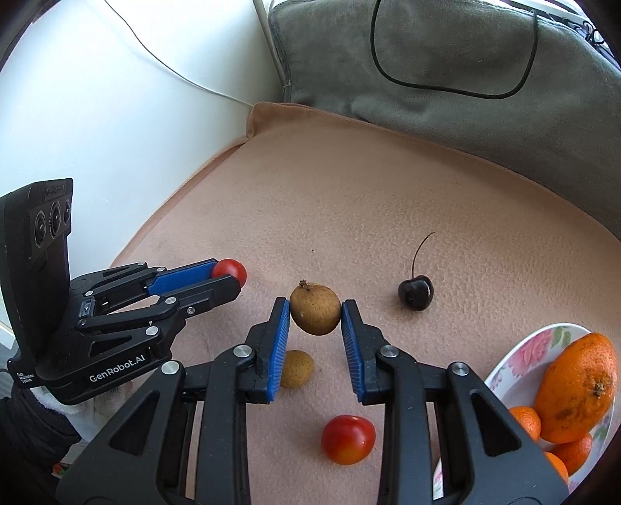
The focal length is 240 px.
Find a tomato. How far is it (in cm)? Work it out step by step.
Pixel: (233, 270)
Edge pixels: (214, 265), (247, 276)
Apparent size = √((247 - 214)² + (276 - 265)²) = 35 px
Physical size ≈ 2.5 cm
Distance = focal length × physical size / apparent size = 240 × 2.5 / 35 = 17.1 cm
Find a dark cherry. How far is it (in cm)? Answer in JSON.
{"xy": [415, 292], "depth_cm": 14.7}
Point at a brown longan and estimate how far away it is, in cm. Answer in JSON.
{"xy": [314, 309], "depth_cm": 11.2}
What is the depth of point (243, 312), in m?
0.184
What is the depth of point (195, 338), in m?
0.178
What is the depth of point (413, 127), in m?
0.234
